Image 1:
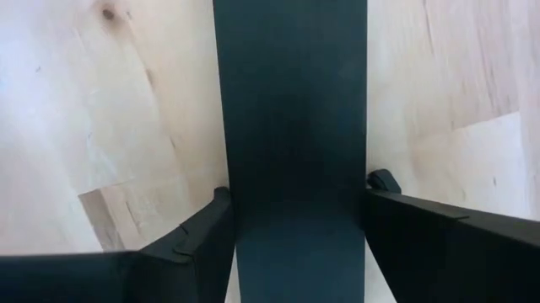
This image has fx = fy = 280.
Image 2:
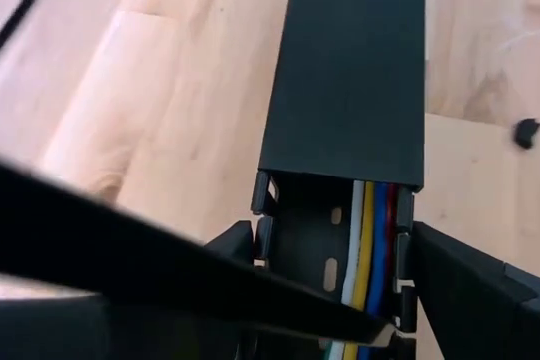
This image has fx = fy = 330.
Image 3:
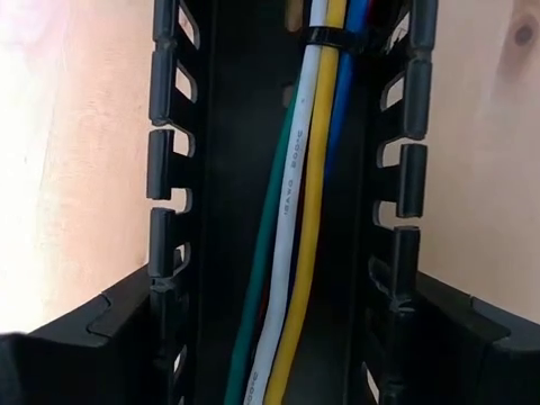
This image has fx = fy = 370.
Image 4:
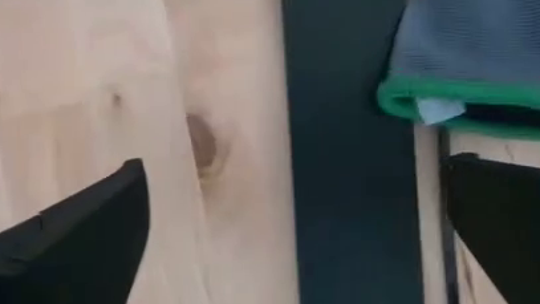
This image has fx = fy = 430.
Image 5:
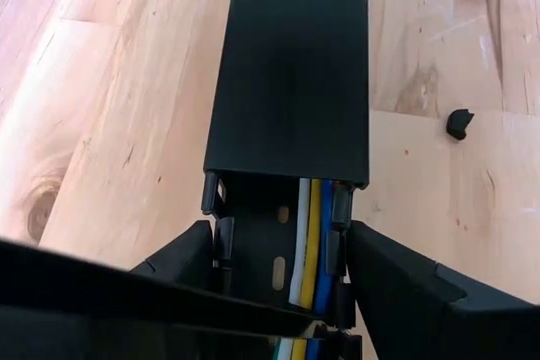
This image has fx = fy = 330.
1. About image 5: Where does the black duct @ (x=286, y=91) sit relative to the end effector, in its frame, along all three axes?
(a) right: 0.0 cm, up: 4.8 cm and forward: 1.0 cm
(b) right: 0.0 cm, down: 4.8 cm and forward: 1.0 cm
(a)
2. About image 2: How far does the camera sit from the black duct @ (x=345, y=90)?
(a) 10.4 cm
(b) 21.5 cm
(a)
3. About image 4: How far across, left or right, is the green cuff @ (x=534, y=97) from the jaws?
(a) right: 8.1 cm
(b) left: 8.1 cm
(a)
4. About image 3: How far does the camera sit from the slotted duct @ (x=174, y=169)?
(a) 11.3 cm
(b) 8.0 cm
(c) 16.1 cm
(b)
